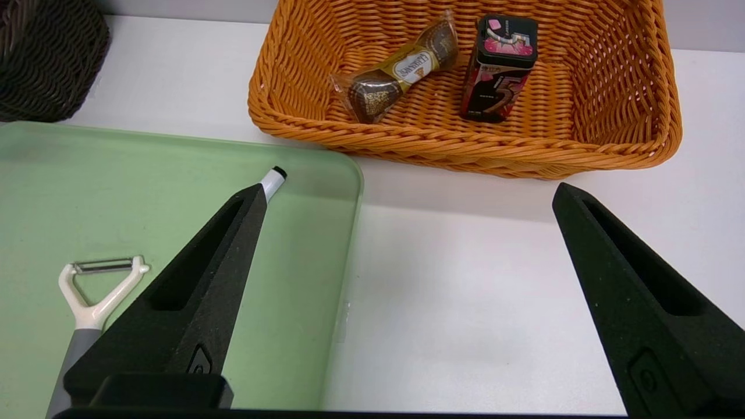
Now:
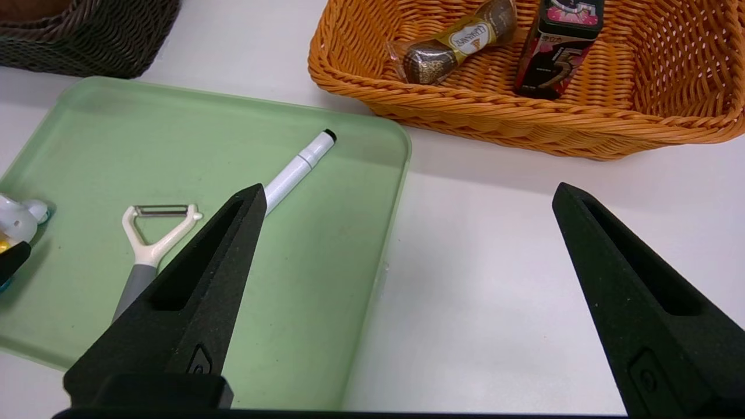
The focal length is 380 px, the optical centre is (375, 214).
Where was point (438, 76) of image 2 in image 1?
[385, 107]
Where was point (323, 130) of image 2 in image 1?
[272, 167]
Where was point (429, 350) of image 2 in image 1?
[396, 389]
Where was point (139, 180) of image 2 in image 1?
[77, 234]
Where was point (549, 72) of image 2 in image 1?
[492, 98]
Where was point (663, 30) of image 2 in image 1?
[595, 51]
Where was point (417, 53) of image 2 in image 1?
[361, 85]
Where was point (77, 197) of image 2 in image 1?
[4, 258]
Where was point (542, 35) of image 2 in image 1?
[482, 65]
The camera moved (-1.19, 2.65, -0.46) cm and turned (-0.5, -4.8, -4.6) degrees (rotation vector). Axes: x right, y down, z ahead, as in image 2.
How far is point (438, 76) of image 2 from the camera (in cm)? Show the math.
In image 1: (385, 107)
Lens distortion: small
Corrected for the turn = (385, 107) rotated by (0.5, 4.8, 4.6) degrees = (426, 105)
Shift in y = 105 − 76 = 29 px
Pixels from centre = 105 − 214 = -109 px
Depth = (focal length × move down − pixels from centre × move ahead) / shift = (380 × 2.65 − (-109) × (-0.46)) / 29 = (1007 − 50.14) / 29 = 956.86 / 29 = 33.0 cm
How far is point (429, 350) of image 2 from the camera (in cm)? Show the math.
In image 1: (396, 389)
Lens distortion: small
Corrected for the turn = (396, 389) rotated by (0.5, 4.8, 4.6) degrees = (414, 389)
Shift in y = 389 − 350 = 39 px
Pixels from centre = 389 − 214 = 175 px
Depth = (focal length × move down − pixels from centre × move ahead) / shift = (380 × 2.65 − 175 × (-0.46)) / 39 = (1007 − (-80.5)) / 39 = 1087.5 / 39 = 27.9 cm
